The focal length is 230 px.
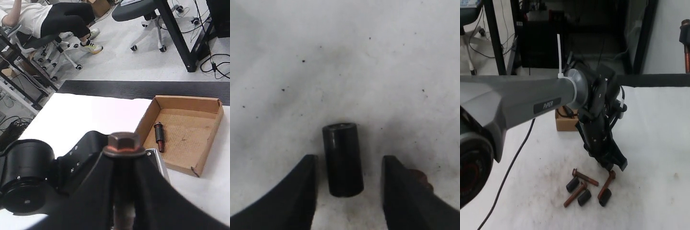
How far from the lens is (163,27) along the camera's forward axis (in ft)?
7.064

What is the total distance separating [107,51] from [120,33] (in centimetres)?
29.1

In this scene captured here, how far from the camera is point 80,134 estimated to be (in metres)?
0.693

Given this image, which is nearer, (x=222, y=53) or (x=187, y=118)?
(x=187, y=118)

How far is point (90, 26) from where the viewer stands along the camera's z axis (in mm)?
3333

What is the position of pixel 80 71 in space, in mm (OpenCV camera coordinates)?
(-387, -489, 2623)

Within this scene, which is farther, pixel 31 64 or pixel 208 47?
pixel 31 64

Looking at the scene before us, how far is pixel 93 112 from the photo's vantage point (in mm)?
727

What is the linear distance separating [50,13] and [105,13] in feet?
3.841

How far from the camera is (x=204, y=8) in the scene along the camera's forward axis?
80.43 inches

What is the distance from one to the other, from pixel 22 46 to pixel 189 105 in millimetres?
2461

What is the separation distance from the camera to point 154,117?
56.4 centimetres

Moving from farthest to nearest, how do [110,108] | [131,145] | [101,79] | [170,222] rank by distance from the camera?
[101,79]
[110,108]
[131,145]
[170,222]

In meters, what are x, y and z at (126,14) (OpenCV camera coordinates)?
(0.091, -0.815, 1.884)

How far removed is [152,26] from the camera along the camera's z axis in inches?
88.77

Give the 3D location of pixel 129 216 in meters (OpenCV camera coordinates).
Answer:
(0.006, 0.045, 0.109)

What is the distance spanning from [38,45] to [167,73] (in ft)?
4.823

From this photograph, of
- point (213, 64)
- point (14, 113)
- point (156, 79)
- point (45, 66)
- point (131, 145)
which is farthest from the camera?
point (45, 66)

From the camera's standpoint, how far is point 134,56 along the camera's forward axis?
2.203 metres

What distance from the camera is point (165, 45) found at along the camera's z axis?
2.018 m

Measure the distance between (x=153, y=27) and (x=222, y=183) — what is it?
6.875ft

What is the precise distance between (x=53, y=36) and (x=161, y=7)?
56.25 inches

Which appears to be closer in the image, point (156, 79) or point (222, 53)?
point (222, 53)
